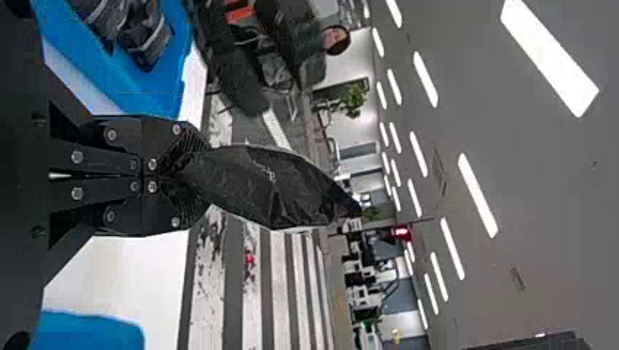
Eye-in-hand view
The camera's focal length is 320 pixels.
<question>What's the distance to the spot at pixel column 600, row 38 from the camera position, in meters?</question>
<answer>Close to 1.97 m.</answer>
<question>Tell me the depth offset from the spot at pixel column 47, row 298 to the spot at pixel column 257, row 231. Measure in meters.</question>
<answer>It's 2.89 m farther away.</answer>
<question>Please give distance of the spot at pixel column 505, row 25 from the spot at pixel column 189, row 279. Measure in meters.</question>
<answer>Approximately 3.33 m.</answer>
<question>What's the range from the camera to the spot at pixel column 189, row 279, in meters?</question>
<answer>Looks like 1.90 m.</answer>
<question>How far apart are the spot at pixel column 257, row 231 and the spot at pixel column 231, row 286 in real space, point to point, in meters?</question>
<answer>roughly 0.86 m</answer>
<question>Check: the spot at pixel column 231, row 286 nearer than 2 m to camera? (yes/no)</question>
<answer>no</answer>
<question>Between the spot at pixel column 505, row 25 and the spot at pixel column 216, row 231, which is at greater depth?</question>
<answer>The farther one is the spot at pixel column 505, row 25.</answer>
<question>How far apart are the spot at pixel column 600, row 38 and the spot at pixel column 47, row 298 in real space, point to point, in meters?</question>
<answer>Best guess: 2.81 m.</answer>
